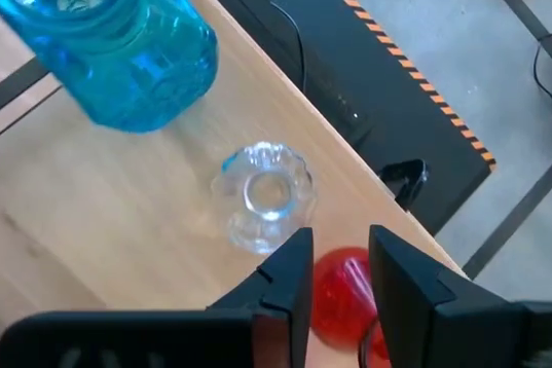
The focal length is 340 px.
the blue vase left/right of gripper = left
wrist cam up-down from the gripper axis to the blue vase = 60 millimetres up
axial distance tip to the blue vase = 55 millimetres
